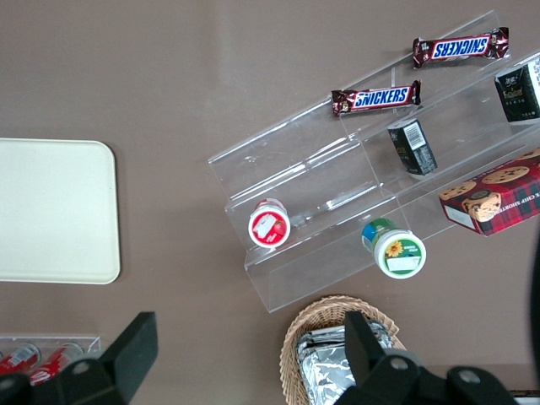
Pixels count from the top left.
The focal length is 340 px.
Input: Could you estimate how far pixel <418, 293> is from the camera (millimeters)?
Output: 610 millimeters from the camera.
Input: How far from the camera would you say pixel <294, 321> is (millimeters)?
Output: About 598 millimeters from the camera.
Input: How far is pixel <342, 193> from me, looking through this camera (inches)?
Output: 22.8 inches, roughly.
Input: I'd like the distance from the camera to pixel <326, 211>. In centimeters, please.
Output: 58.4 centimeters or so.
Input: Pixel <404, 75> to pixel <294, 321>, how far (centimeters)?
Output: About 45.7 centimeters.
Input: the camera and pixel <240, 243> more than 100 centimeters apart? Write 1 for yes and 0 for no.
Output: 0
